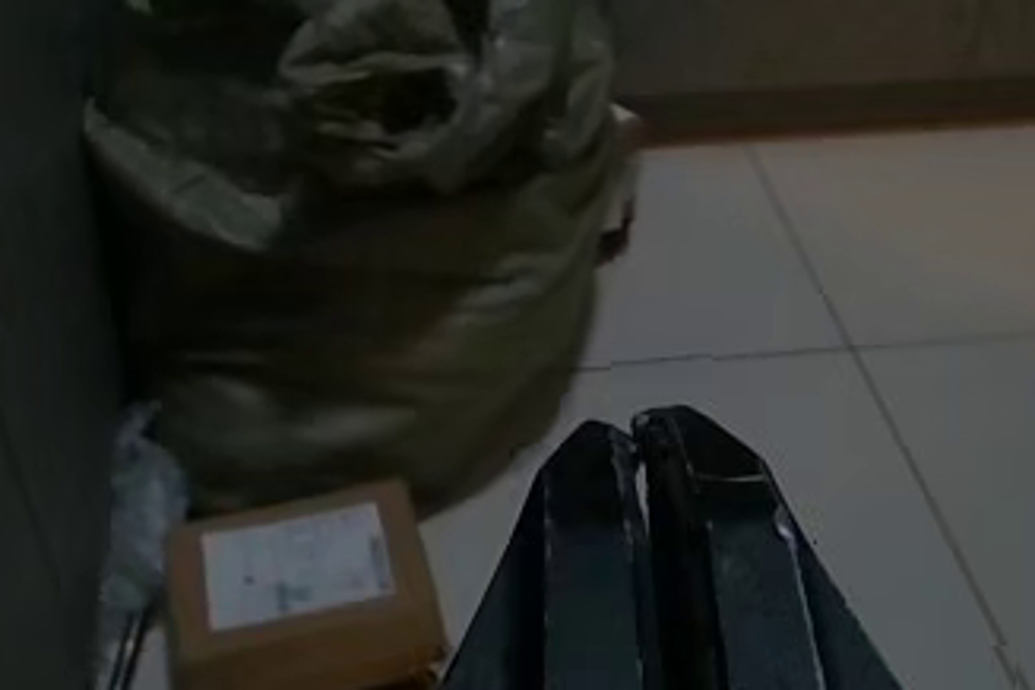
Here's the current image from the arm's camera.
Question: Estimate the true distance between the small cardboard box seen at (308, 637) and the white paper seen at (314, 561).
Answer: 0.066 metres

Question: Say the depth of the white paper seen at (314, 561).
Answer: 1.001 metres

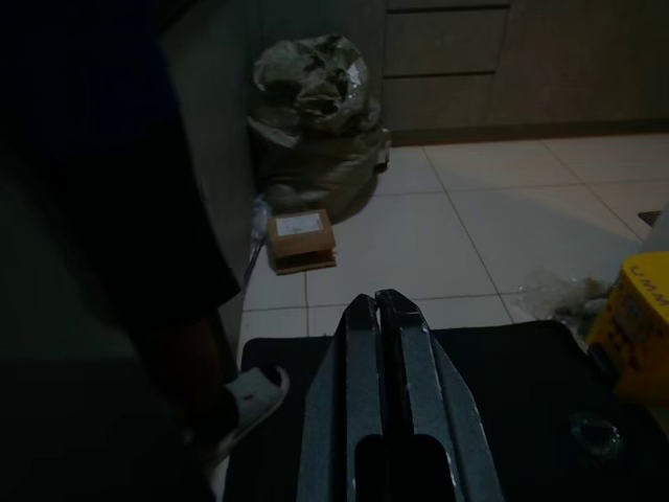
Question: Say the depth of the small cardboard box.
Answer: 1.320 metres

